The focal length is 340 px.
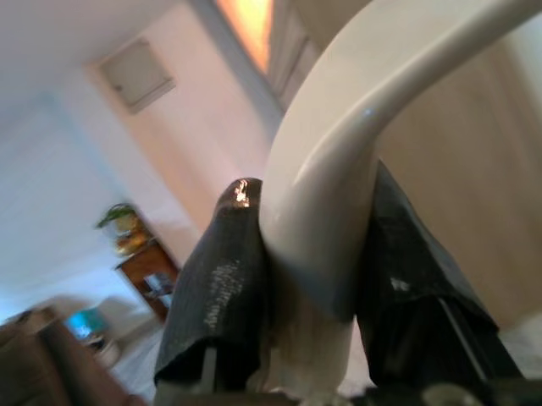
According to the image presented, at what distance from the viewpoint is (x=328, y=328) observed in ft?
0.24

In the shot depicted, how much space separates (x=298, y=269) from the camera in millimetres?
64

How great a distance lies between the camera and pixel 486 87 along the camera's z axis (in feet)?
2.91

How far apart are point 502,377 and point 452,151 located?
0.96 metres

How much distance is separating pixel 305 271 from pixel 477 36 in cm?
5.7

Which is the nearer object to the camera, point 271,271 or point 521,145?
point 271,271

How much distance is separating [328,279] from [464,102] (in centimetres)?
100.3

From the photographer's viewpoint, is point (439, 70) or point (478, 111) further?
point (478, 111)

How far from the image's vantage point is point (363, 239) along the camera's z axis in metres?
0.06

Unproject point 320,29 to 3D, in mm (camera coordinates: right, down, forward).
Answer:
(133, -434, 882)

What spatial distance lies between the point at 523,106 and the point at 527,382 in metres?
1.07

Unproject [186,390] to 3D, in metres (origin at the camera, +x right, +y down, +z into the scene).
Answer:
(-0.018, 0.043, 0.077)

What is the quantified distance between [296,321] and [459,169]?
996 mm

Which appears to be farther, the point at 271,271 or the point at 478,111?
the point at 478,111

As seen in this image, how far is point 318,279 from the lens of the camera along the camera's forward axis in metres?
0.07

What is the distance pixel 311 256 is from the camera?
0.203ft

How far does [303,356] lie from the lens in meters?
0.08

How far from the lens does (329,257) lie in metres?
0.06

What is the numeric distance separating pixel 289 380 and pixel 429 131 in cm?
94.5

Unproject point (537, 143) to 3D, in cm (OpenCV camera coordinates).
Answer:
(72.2, -14.6, 91.7)

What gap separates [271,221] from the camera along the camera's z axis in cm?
6.3
